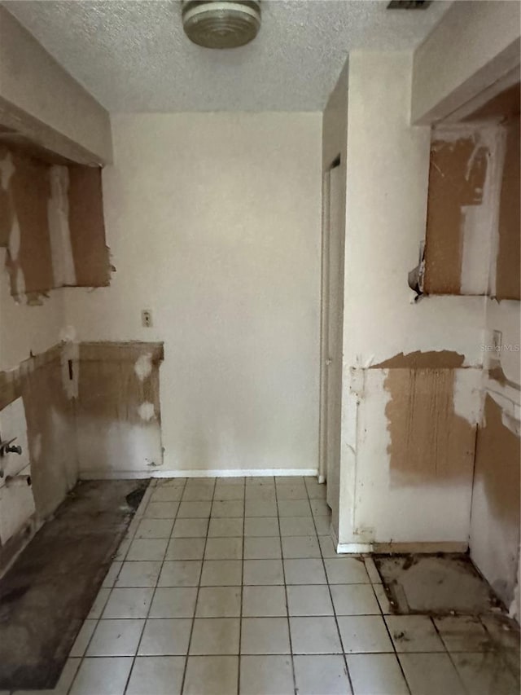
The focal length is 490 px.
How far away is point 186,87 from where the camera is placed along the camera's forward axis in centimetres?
252

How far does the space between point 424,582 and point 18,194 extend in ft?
9.43

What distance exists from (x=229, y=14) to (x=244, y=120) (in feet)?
4.37

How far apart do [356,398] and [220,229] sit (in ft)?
4.64

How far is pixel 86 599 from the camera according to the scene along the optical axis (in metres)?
2.24

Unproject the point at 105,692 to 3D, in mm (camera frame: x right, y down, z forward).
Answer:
(-561, 1249, 1756)

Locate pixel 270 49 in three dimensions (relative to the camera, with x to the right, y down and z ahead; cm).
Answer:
(4, -127, 207)

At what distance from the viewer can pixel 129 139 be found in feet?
9.80

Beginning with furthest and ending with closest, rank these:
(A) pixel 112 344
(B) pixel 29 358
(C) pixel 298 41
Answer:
(A) pixel 112 344 > (B) pixel 29 358 > (C) pixel 298 41

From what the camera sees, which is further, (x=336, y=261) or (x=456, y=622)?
(x=336, y=261)

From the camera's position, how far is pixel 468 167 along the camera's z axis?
2.21 metres

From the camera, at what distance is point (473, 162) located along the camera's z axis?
2207mm

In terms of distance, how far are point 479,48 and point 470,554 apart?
2.26m

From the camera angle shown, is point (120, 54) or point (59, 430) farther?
point (59, 430)

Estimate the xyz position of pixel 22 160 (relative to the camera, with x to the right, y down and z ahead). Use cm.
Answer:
(-130, -102, 266)

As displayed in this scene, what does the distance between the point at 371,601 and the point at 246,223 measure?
2208 mm

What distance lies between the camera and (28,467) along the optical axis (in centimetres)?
264

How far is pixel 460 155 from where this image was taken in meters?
2.21

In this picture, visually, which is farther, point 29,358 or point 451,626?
point 29,358

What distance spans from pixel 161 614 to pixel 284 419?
150cm

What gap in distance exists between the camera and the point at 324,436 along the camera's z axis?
3215mm

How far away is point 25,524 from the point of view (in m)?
2.61

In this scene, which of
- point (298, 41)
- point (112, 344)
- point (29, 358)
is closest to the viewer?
point (298, 41)
